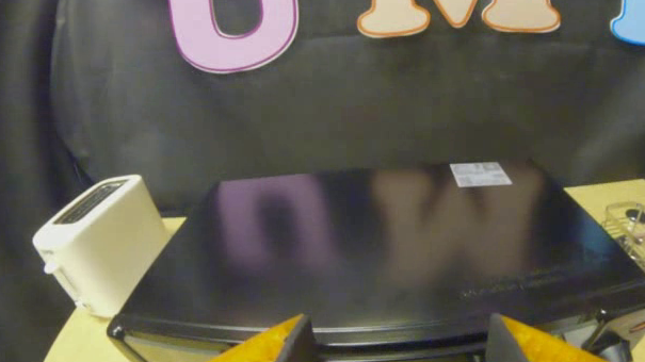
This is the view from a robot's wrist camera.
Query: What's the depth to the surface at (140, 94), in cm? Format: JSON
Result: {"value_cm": 67.4}
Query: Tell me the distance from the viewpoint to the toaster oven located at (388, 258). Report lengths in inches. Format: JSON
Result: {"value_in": 8.6}
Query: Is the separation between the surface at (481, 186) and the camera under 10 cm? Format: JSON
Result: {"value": false}
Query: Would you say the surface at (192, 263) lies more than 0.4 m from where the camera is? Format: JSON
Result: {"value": false}
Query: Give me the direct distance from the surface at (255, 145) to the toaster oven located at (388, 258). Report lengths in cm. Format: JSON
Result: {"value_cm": 52.1}
